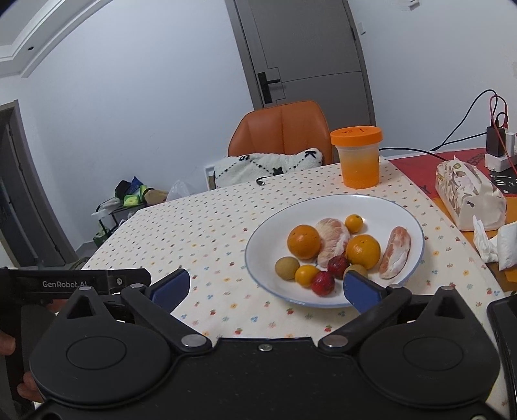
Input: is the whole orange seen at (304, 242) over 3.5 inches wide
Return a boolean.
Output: False
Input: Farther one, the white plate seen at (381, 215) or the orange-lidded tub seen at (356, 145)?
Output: Between the orange-lidded tub seen at (356, 145) and the white plate seen at (381, 215), the one that lies farther from the camera is the orange-lidded tub.
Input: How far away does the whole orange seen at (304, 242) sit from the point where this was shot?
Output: As far as I can tell, the whole orange seen at (304, 242) is 11 inches from the camera.
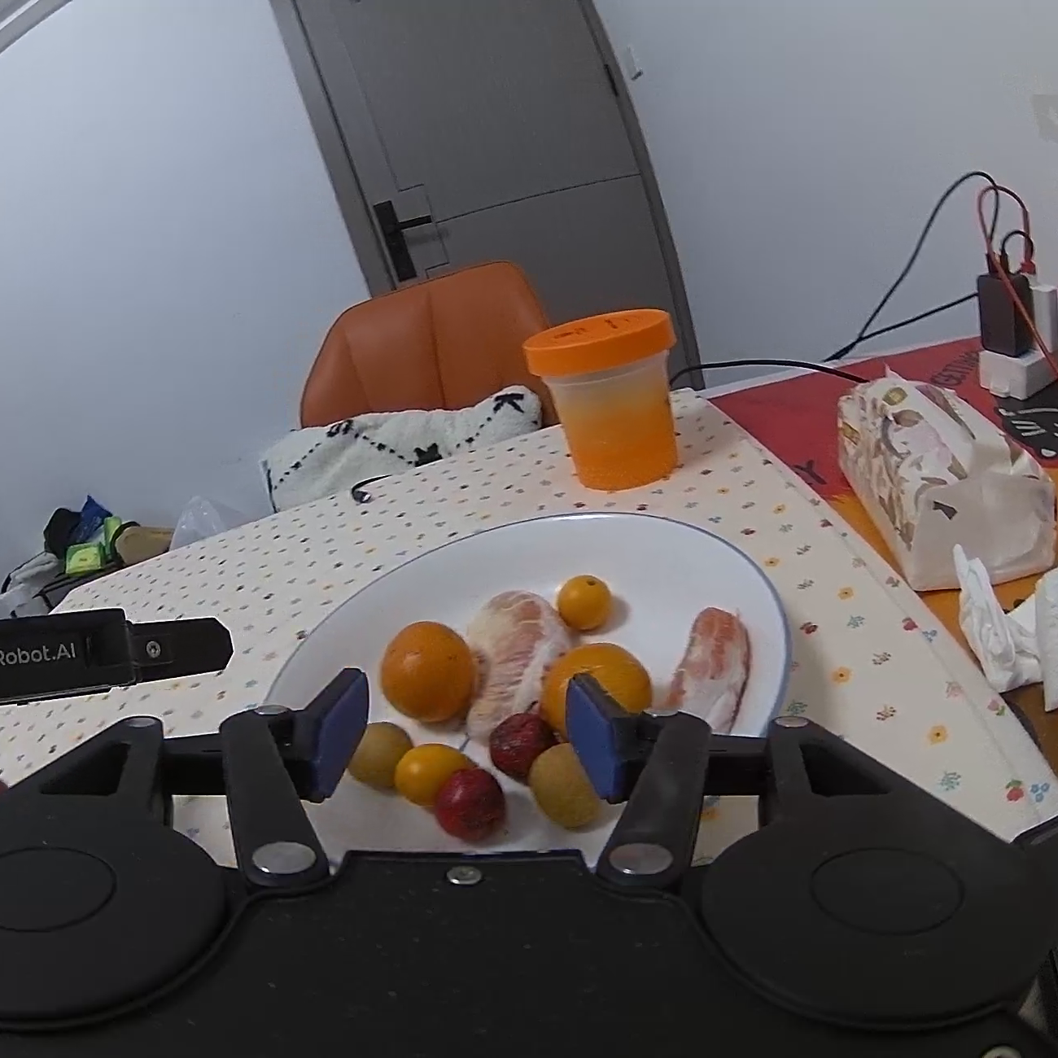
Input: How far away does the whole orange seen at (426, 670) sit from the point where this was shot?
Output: As far as I can tell, the whole orange seen at (426, 670) is 9 inches from the camera.
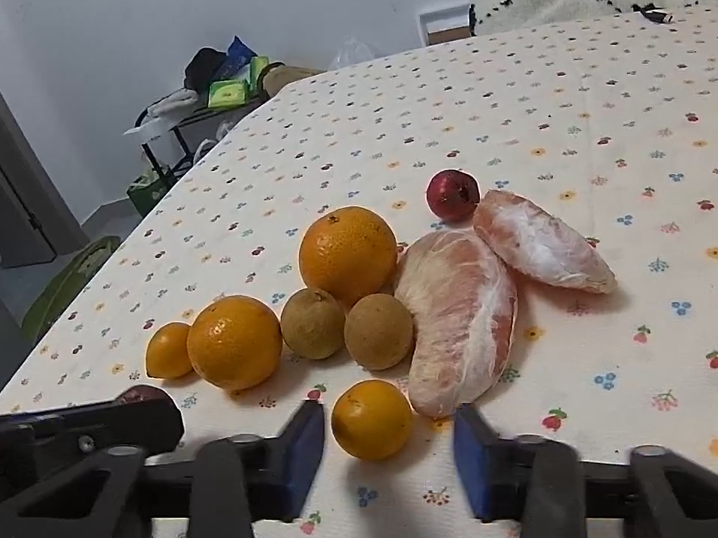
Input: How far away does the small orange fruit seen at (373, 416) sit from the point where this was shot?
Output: As far as I can tell, the small orange fruit seen at (373, 416) is 6 inches from the camera.
